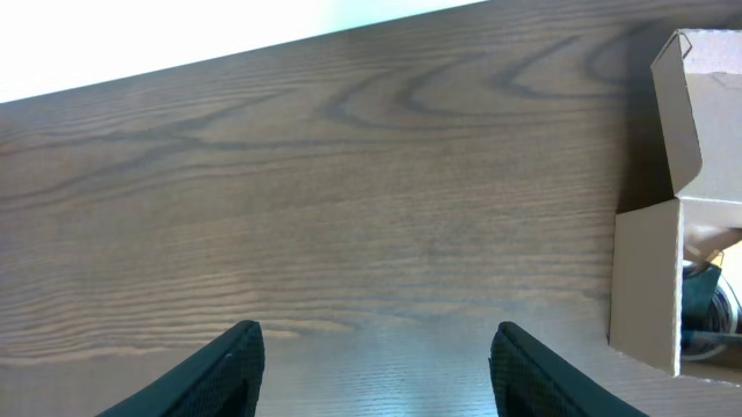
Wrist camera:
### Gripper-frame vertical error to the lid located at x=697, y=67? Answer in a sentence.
The up/down offset of the lid located at x=697, y=67 from the tool axis, in the gripper frame, is 1.5 in up.

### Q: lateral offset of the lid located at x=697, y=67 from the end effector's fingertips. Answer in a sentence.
The left/right gap between the gripper fingers and the lid located at x=697, y=67 measures 11.4 in to the right.

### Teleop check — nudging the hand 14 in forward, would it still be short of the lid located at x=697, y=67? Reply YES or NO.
NO

